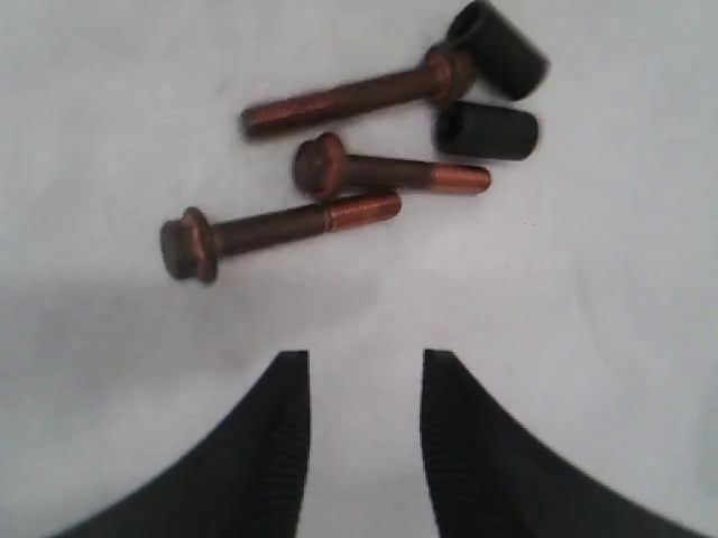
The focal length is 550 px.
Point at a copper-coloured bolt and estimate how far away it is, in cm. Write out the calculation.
Location: (444, 75)
Edge pixels: (253, 137), (473, 65)
Apparent size = √((473 - 253)² + (137 - 65)²) = 231 px
Actual size ≈ 7.4 cm
Distance from the camera = focal length × actual size / apparent size = 550 × 7.4 / 231 = 17.6 cm
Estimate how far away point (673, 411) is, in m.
0.256
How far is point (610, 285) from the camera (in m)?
0.233
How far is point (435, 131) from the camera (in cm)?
18.6
